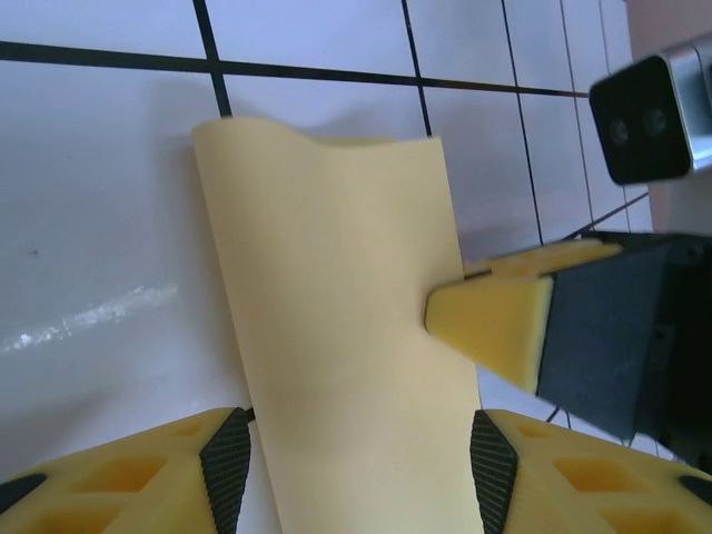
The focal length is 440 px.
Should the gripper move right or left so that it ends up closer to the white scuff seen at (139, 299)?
Left.
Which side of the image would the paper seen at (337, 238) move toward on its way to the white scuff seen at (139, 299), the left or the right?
Left.
